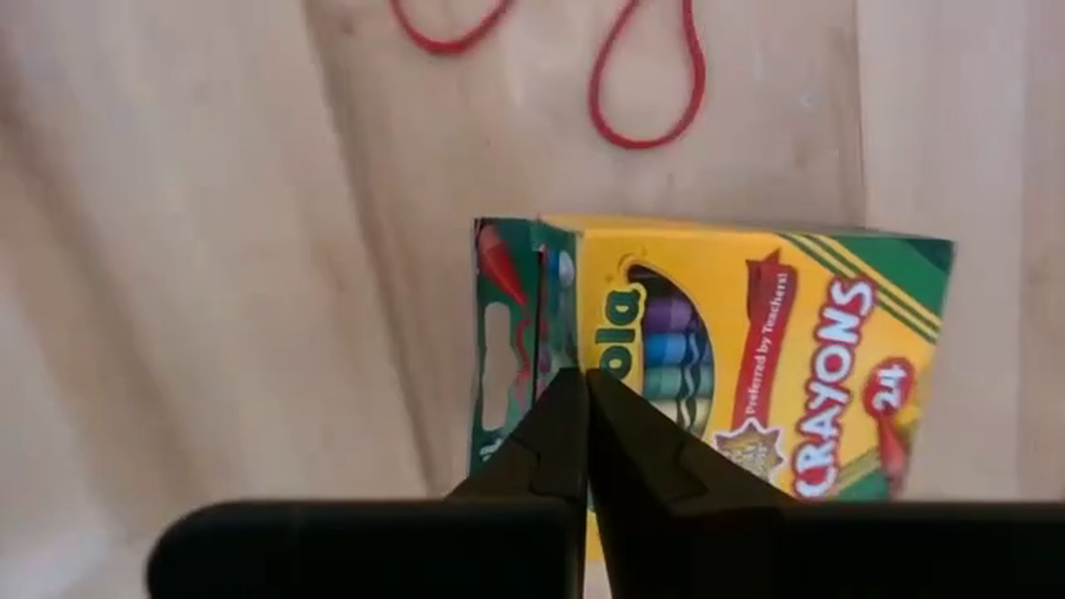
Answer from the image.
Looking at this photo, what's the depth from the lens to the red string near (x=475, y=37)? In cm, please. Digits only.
13.3
